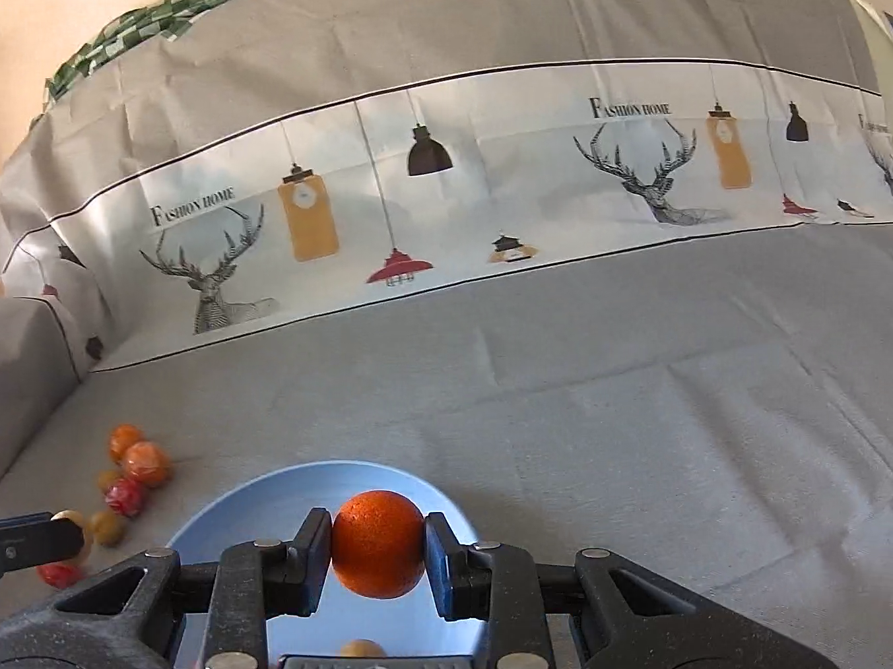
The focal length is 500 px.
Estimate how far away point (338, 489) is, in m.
0.30
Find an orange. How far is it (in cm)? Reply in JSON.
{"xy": [377, 530], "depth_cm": 13.6}
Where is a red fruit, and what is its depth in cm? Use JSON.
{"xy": [58, 575], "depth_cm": 29.0}
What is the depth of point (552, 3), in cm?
45.5
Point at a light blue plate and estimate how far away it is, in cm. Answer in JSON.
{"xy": [267, 507], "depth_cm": 30.6}
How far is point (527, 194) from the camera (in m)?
0.56
